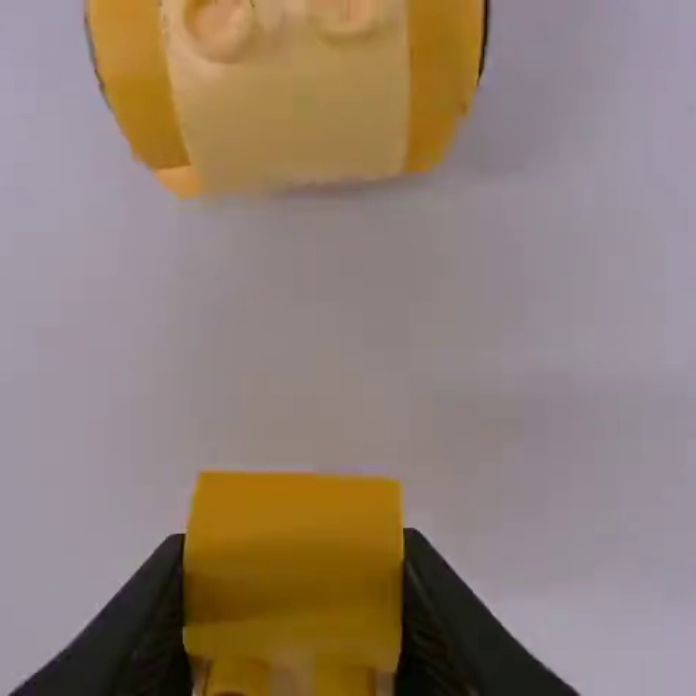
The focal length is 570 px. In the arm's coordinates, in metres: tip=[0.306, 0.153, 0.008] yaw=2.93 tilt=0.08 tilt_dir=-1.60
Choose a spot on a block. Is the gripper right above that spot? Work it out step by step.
Block: pixel (295, 566)
Where the gripper would land: (298, 563)
Offset right in the picture ≈ 0.000 m
Offset up in the picture ≈ 0.010 m
Picture right, in the arm's axes = (cos(yaw), sin(yaw)) = (cos(2.93), sin(2.93)) = (-0.978, 0.210)
Picture up, in the arm's axes = (-sin(yaw), cos(yaw)) = (-0.210, -0.978)
Move = offset right × picture right + offset up × picture up = 0.000 × (-0.978, 0.210) + 0.010 × (-0.210, -0.978) = (-0.002, -0.010) m
Goal = tip + move = (0.306, 0.153) + (-0.002, -0.010) = (0.304, 0.143) m
Distance to move = √((-0.002)² + (-0.010)²) = 0.010 m
Lined up (within 0.02 m)? 0.010 < 0.02, so yes
